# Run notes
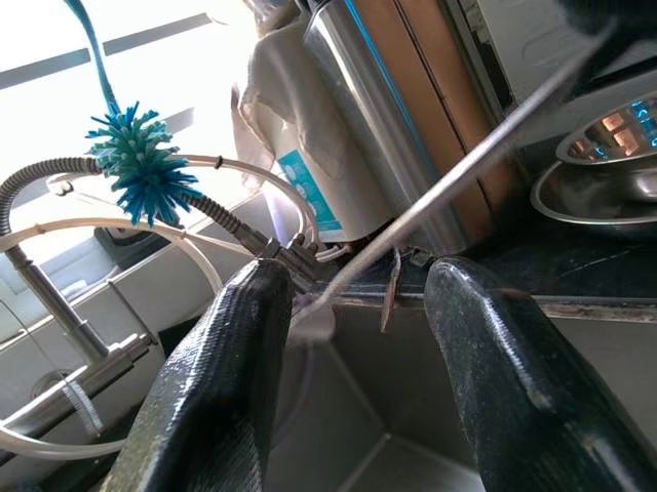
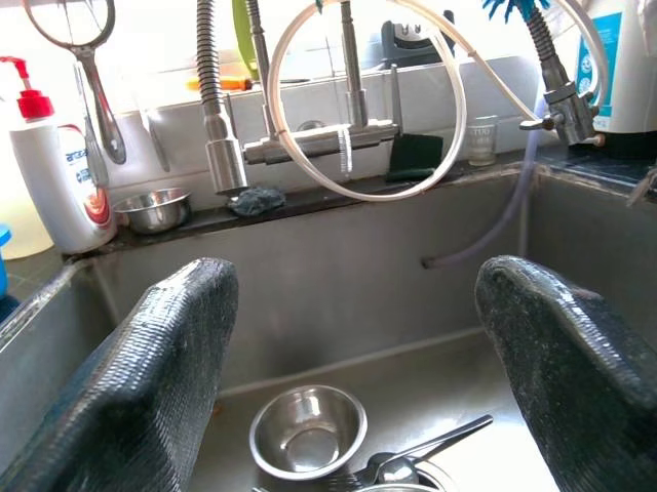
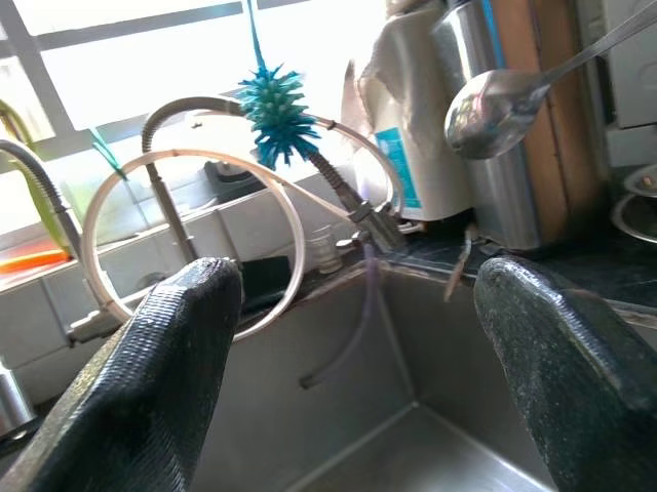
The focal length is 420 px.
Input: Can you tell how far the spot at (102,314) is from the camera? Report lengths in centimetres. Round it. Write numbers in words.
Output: Forty-two centimetres.
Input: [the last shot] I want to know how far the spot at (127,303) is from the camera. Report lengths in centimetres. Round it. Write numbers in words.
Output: Forty-two centimetres.
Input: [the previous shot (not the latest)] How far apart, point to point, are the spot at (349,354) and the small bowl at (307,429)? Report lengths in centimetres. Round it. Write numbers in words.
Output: Twelve centimetres.
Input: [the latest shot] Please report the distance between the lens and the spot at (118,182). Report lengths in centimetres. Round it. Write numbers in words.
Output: Forty-three centimetres.
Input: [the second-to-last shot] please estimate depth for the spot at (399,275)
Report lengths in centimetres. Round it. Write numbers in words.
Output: Fifty-two centimetres.
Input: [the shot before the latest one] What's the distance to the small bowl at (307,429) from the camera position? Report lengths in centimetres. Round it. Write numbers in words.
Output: Forty-five centimetres.
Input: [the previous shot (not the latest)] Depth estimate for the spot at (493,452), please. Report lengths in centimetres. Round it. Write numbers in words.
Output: Forty centimetres.
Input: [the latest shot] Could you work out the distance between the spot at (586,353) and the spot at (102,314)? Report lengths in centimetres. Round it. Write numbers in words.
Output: Forty-five centimetres.
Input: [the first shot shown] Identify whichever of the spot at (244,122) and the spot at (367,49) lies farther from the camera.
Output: The spot at (244,122).
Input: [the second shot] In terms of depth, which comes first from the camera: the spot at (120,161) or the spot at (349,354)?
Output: The spot at (120,161).
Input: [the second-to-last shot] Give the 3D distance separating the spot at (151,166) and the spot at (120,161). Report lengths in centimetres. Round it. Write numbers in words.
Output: Three centimetres.
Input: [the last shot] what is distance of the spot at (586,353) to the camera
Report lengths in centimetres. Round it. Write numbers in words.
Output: Six centimetres.
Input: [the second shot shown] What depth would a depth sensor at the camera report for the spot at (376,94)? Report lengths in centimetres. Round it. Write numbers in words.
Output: Forty-eight centimetres.
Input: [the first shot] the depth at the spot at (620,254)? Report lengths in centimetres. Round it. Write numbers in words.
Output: Twenty-five centimetres.
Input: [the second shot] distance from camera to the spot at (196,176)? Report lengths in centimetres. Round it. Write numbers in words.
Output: Forty-eight centimetres.
